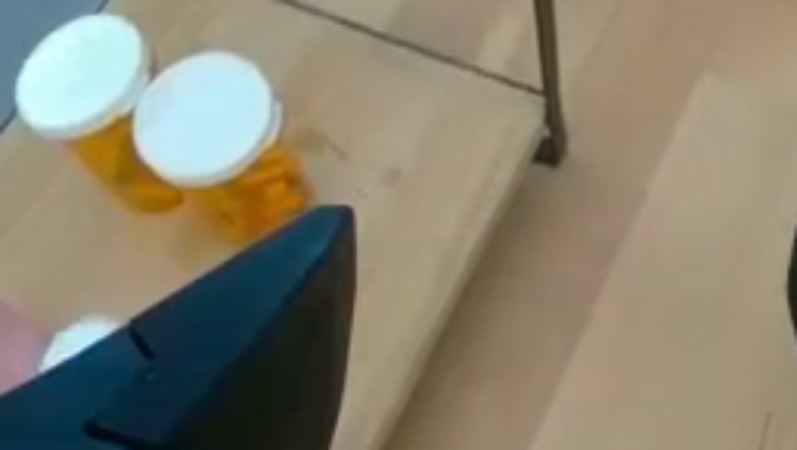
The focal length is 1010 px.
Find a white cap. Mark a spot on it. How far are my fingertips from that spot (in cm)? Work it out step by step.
Where the fingertips would meet: at (579, 263), depth ~ 11.0 cm
White cap: at (82, 79), depth ~ 32.7 cm
Ahead = object depth - fingertip depth = 32.7 - 11.0 = 21.7 cm
Right of the fingertips ~ -14.2 cm
Down from the fingertips ~ -2.2 cm
Total distance = sqrt(ahead**2 + right**2 + down**2) = sqrt(21.7**2 + (-14.2)**2 + (-2.2)**2) = 26.0 cm
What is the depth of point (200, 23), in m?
0.422
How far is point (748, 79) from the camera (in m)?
0.441
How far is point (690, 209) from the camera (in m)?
0.410
